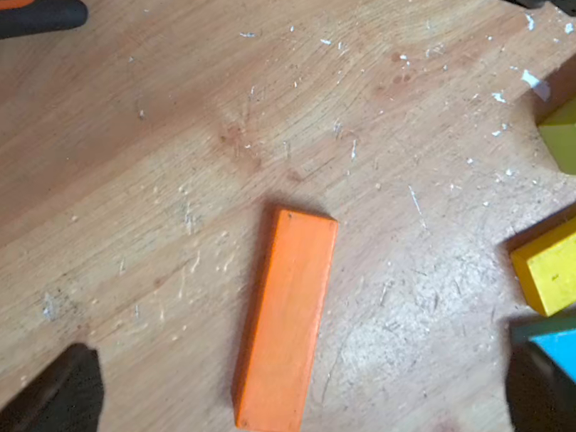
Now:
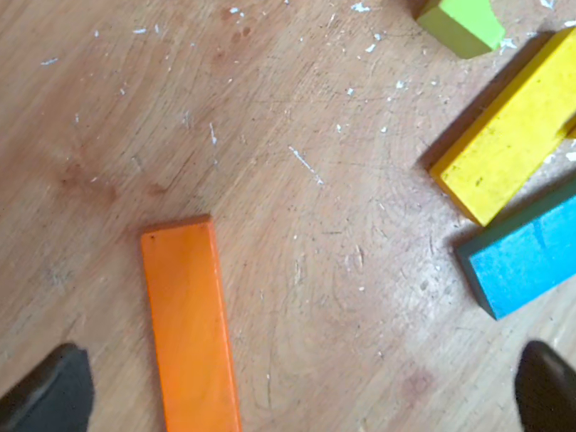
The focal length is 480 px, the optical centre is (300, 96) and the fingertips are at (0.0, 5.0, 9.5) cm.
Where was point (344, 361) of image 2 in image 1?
[394, 387]
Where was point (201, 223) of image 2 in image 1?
[328, 220]
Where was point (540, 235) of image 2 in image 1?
out of view
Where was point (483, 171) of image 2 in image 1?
[560, 270]
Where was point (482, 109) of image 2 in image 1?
[566, 220]
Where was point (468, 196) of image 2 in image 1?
[543, 286]
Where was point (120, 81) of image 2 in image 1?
[296, 75]
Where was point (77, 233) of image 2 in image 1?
[218, 185]
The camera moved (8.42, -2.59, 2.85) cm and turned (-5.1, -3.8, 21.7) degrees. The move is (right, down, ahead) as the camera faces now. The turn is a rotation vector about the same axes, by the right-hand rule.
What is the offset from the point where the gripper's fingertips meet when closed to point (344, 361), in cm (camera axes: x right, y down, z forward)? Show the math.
Same point in image 1: (394, 387)
Lens distortion: small
With the camera's turn undone = (394, 387) rotated by (5.1, 3.8, -21.7) degrees = (513, 279)
Disparity in x = 513 − 344 = 169 px
Pixels from centre = 513 − 300 = 213 px
Depth = (focal length × move right − pixels from centre × move ahead) / disparity = (480 × 8.42 − 213 × 2.85) / 169 = (4041.6 − 607.05) / 169 = 3434.55 / 169 = 20.3 cm
Right of the camera ≈ 1.9 cm
Down from the camera ≈ 10.5 cm
Offset = (right, down, depth) − fingertips = (1.9, 10.5, 20.3) − (0.0, 5.0, 9.5) = (1.9, 5.5, 10.8) cm
Is that point where the fingertips would close? no
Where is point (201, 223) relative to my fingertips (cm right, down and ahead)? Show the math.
Same point in image 1: (328, 220)
Lens distortion: small
With the camera's turn undone = (328, 220) rotated by (5.1, 3.8, -21.7) degrees = (394, 152)
Disparity in x = 394 − 201 = 193 px
Pixels from centre = 394 − 300 = 94 px
Depth = (focal length × move right − pixels from centre × move ahead) / disparity = (480 × 8.42 − 94 × 2.85) / 193 = (4041.6 − 267.9) / 193 = 3773.7 / 193 = 19.6 cm
Right of the camera ≈ -4.1 cm
Down from the camera ≈ 4.9 cm
Offset = (right, down, depth) − fingertips = (-4.1, 4.9, 19.6) − (0.0, 5.0, 9.5) = (-4.1, -0.1, 10.1) cm
Is that point where the fingertips would close? no
